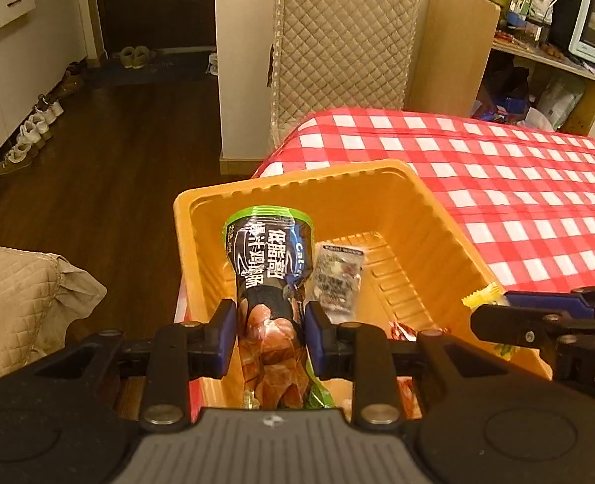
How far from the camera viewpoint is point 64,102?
199.2 cm

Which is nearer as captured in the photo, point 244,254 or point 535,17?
point 244,254

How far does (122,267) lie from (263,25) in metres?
0.975

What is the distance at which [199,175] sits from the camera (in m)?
1.555

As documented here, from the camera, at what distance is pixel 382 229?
0.361 m

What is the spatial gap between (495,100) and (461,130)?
837 millimetres

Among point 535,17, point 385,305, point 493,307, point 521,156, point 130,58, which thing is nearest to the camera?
point 493,307

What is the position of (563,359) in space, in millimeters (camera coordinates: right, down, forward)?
(103, 46, 111)

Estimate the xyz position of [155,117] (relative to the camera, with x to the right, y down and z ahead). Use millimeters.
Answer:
(-794, -695, 1885)

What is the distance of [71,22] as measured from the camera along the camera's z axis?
76.32 inches

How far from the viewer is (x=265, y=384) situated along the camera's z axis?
0.132 meters

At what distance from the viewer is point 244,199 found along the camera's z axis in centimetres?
30.2

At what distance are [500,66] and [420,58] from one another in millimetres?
328

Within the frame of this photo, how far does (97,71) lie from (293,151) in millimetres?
2653

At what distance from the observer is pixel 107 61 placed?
2413 millimetres

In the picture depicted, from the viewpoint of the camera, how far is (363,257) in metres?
0.317

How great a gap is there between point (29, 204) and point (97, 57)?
1.639 m

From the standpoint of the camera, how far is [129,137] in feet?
5.688

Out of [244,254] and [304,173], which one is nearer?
[244,254]

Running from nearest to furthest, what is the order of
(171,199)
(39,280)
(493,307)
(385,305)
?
(493,307), (385,305), (39,280), (171,199)

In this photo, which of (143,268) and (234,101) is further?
(234,101)

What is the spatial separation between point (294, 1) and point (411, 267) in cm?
87.2

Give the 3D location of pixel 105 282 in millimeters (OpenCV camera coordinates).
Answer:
(-654, 149, 1150)
